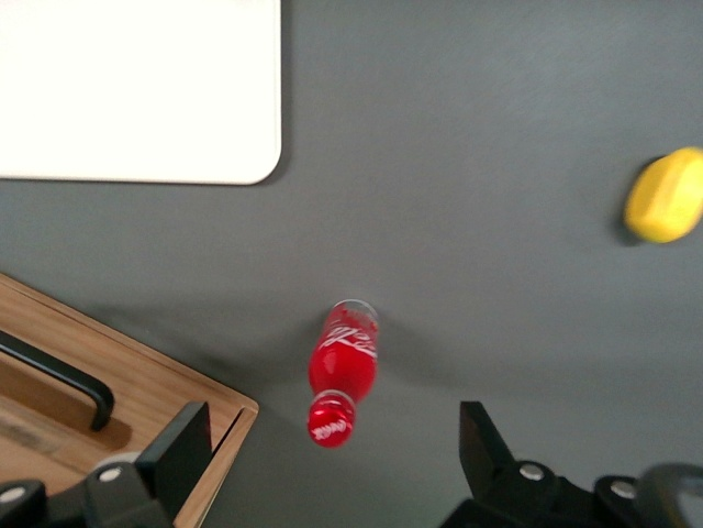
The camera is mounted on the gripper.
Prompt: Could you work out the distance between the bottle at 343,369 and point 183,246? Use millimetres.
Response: 218

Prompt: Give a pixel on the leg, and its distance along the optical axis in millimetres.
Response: Can't see any leg.

